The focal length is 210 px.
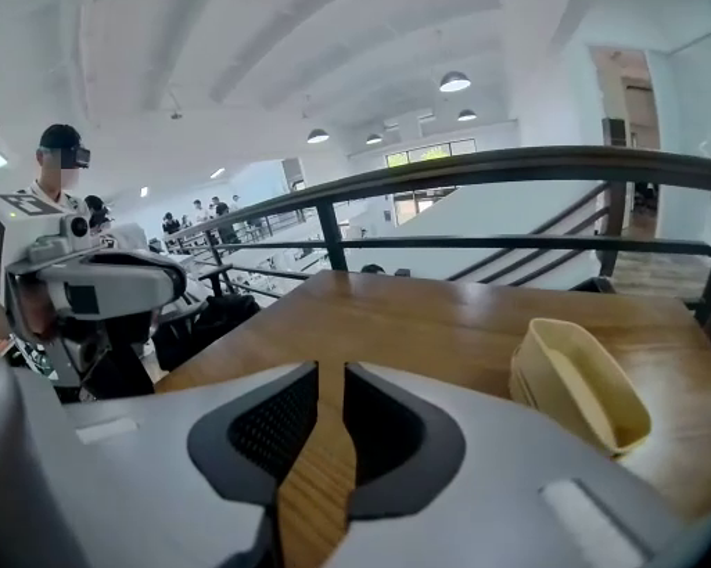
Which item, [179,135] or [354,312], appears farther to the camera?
[179,135]

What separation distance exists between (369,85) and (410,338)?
5179 millimetres

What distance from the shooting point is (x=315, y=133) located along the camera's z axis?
3.953 m

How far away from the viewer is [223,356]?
0.394 m

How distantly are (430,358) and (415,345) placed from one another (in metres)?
0.037

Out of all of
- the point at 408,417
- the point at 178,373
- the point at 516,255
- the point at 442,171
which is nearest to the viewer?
the point at 408,417

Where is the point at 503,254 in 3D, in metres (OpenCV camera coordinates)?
(1.353, -0.242, 1.704)

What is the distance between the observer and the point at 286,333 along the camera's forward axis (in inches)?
17.24

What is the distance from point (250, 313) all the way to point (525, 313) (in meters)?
1.150

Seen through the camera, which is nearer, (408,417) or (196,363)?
(408,417)

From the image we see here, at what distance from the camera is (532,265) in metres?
1.577

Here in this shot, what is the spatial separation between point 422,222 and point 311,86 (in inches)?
152.36

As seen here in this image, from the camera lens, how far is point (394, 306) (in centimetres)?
45.1

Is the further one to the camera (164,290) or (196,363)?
(196,363)

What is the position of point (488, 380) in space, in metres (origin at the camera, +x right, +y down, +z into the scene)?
(0.181, 0.133, 0.254)

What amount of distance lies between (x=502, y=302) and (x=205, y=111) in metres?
5.423

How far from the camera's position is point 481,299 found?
0.402 metres

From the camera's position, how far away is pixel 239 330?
476 millimetres

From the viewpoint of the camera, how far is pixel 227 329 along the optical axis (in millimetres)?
920

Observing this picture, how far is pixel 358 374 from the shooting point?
96mm

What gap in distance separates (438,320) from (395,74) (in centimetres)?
500.6

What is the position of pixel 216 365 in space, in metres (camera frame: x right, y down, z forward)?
(-0.281, 0.174, 0.372)

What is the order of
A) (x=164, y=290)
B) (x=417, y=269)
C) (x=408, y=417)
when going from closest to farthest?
(x=408, y=417), (x=164, y=290), (x=417, y=269)
